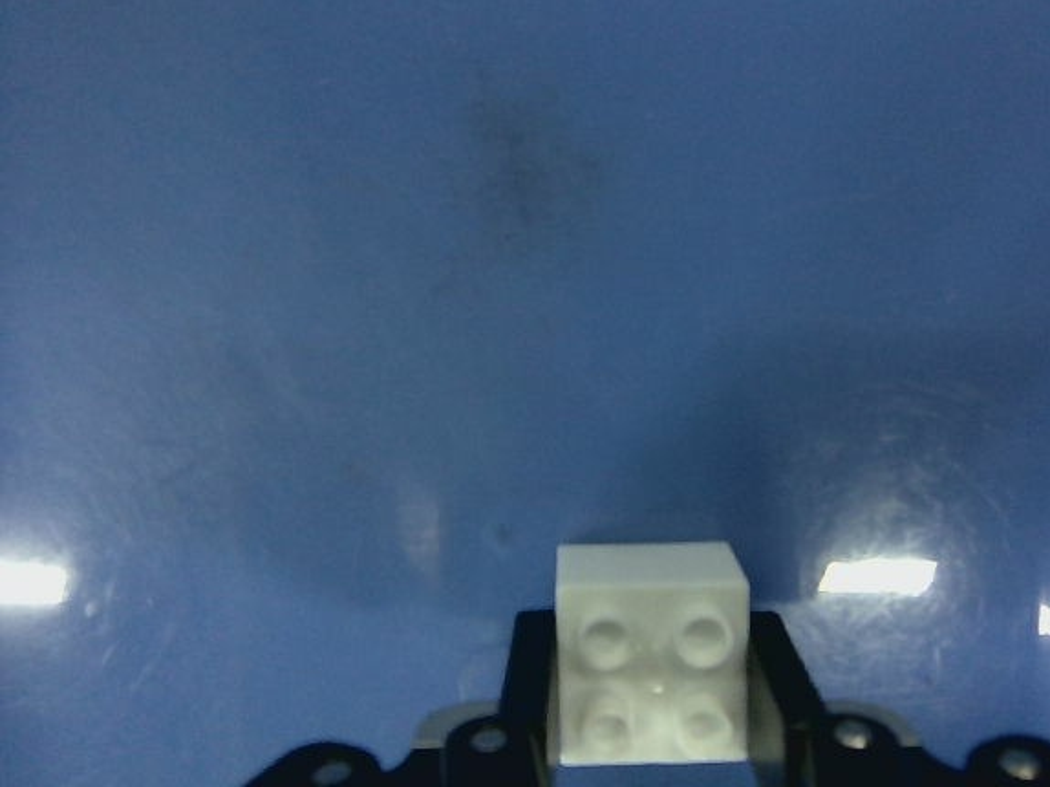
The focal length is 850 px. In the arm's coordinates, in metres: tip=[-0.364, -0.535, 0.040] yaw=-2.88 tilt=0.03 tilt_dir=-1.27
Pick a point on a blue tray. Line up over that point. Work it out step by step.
Blue tray: at (551, 183)
Going straight down, the gripper lands at: (655, 655)
Error right in the image ~ -0.018 m
Error up in the image ~ 0.090 m
Image right, in the arm's axes = (cos(yaw), sin(yaw)) = (cos(-2.88), sin(-2.88)) = (-0.966, -0.259)
Image up, in the arm's axes = (-sin(yaw), cos(yaw)) = (0.259, -0.966)
Move = error right * image right + error up * image up = -0.018 * (-0.966, -0.259) + 0.090 * (0.259, -0.966) = (0.041, -0.082) m
Goal = tip + move = (-0.364, -0.535) + (0.041, -0.082) = (-0.323, -0.617) m
Distance to move = sqrt(0.041**2 + (-0.082)**2) = 0.092 m
Lined up already (within 0.02 m)? 0.092 >= 0.02, so no
